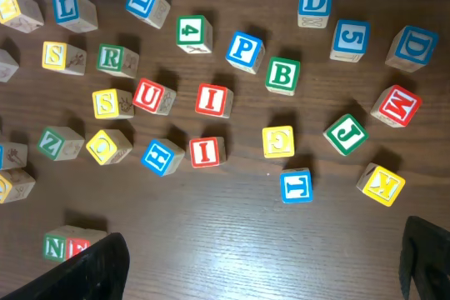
side offset from the jaws to the yellow-faced cube @ 278,137 (inches; positive means left)	-0.8
the green-edged cube @ 347,134 ahead of fingertips along the approach axis (inches)	6.7
depth at the yellow-faced cube @ 278,137 (inches)	10.6
the green-edged cube @ 347,134 side-to-side offset from the gripper axis (inches; count left as positive)	-3.4
